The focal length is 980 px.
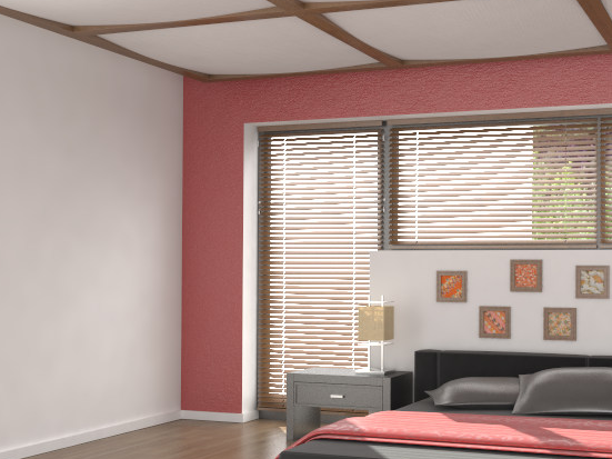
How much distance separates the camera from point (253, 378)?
7.11m

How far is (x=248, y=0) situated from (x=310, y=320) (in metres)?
2.75

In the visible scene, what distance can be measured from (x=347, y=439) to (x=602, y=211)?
2.67 metres

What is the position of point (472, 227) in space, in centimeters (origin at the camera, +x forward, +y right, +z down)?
(644, 110, -2)

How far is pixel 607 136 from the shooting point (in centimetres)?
609

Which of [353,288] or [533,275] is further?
[353,288]

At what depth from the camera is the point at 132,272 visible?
263 inches

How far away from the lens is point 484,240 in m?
6.42

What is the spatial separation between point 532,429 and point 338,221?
113 inches

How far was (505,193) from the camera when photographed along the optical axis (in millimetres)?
6359

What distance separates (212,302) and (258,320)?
0.35 meters

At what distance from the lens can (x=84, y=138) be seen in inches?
247

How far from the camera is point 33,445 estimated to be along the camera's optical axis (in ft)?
19.0

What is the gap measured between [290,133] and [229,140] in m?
0.43

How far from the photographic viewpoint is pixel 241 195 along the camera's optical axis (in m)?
7.02

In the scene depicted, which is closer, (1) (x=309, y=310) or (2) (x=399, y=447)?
(2) (x=399, y=447)

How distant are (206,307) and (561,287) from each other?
258 cm

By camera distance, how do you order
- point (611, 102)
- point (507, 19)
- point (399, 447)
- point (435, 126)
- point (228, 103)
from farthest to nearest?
1. point (228, 103)
2. point (435, 126)
3. point (611, 102)
4. point (507, 19)
5. point (399, 447)

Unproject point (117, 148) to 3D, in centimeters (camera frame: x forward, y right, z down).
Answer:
(656, -121, -52)

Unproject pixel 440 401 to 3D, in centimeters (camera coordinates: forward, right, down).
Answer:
(531, 73, 94)

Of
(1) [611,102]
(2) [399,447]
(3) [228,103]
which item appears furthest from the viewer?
(3) [228,103]

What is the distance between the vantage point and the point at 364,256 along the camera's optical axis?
6.80m

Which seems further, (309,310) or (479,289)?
(309,310)
